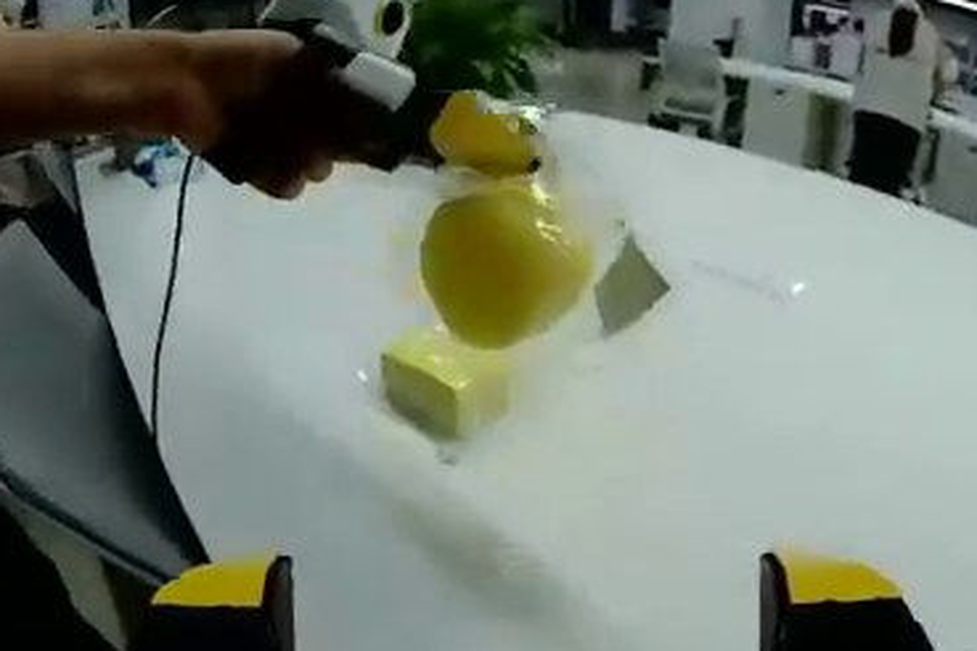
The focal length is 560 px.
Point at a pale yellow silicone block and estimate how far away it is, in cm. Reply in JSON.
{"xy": [446, 385], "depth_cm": 37.6}
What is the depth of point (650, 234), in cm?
70.4
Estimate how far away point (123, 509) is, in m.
0.26
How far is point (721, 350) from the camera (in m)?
0.48
